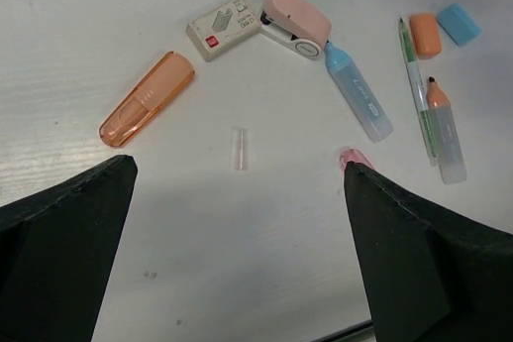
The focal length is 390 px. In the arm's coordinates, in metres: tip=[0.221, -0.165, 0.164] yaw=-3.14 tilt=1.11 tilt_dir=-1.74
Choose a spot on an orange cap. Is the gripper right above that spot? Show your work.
Orange cap: pixel (146, 98)
Where the gripper would land: (175, 185)
Gap right in the image ≈ -0.027 m
Gap up in the image ≈ 0.061 m
Image right, in the arm's axes = (cos(yaw), sin(yaw)) = (cos(-3.14), sin(-3.14)) = (-1.000, -0.002)
Image up, in the arm's axes = (-sin(yaw), cos(yaw)) = (0.002, -1.000)
Move = gap right × image right + gap up × image up = -0.027 × (-1.000, -0.002) + 0.061 × (0.002, -1.000) = (0.027, -0.061) m
New position = tip + move = (0.221, -0.165) + (0.027, -0.061) = (0.248, -0.226) m
Length of the move = √(0.027² + (-0.061)²) = 0.067 m
Lined up (within 0.02 m)? 0.067 ≥ 0.02, so no
